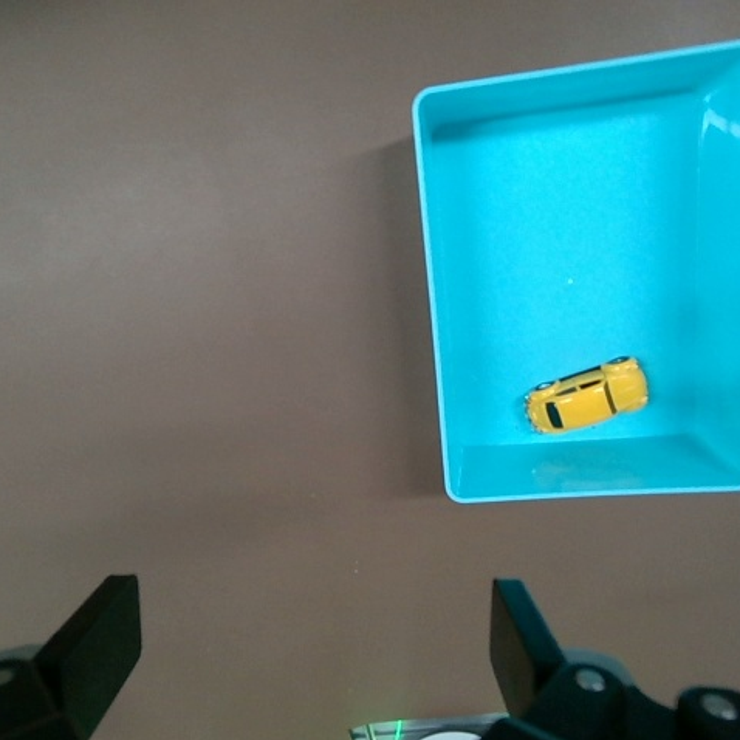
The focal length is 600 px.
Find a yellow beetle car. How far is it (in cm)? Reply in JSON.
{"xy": [587, 395], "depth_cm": 52.7}
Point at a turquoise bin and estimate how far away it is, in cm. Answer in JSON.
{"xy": [440, 310], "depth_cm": 49.5}
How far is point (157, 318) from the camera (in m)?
0.602
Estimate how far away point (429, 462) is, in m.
0.600
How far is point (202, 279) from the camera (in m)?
0.586
